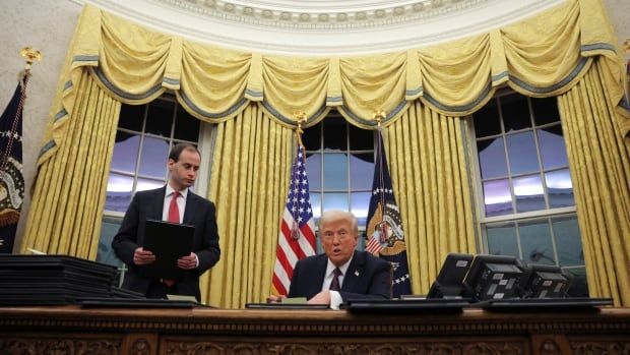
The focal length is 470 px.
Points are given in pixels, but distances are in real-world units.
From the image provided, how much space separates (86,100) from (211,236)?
9.96 feet

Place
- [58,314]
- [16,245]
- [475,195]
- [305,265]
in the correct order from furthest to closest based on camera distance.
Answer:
[475,195], [16,245], [305,265], [58,314]

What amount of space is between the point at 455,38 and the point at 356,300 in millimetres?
5052

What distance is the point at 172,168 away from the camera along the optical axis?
96.2 inches

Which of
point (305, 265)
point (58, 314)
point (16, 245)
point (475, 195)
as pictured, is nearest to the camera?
point (58, 314)

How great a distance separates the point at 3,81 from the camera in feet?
14.6

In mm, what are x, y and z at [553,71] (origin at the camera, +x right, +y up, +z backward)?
(2419, 1073, -4820)

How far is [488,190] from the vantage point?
521 cm

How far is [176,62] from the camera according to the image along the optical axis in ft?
17.4

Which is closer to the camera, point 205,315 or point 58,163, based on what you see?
point 205,315

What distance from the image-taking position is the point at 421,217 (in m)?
4.87

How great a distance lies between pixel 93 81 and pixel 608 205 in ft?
16.5

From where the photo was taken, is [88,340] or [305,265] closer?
[88,340]

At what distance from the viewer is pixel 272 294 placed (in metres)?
4.54

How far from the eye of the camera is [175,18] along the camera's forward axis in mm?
5617

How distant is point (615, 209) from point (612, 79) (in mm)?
1198

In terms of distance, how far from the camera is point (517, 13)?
208 inches

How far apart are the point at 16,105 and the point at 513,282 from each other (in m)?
4.26

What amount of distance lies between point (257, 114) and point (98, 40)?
1.82 metres

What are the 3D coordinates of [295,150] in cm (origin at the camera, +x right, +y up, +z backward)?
(-23, 32, -550)

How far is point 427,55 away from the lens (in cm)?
553

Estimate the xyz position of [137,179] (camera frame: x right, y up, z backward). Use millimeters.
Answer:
(-1935, -22, -5180)
